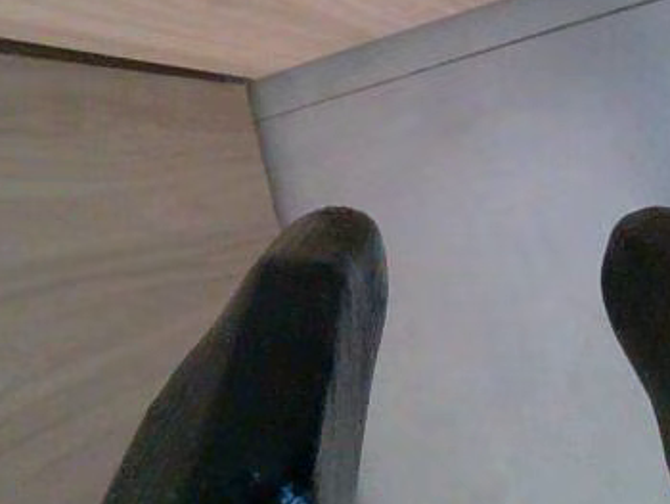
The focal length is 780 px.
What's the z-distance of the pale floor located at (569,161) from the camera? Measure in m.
Its depth is about 0.648 meters.
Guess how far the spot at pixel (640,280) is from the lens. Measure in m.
Roughly 0.088 meters.
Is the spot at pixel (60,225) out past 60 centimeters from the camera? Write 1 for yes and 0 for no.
0
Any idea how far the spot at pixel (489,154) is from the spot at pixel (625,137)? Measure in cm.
Close to 11.9 centimeters.
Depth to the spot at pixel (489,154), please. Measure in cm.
I'd estimate 67.5 centimeters.
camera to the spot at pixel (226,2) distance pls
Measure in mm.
471 millimeters.
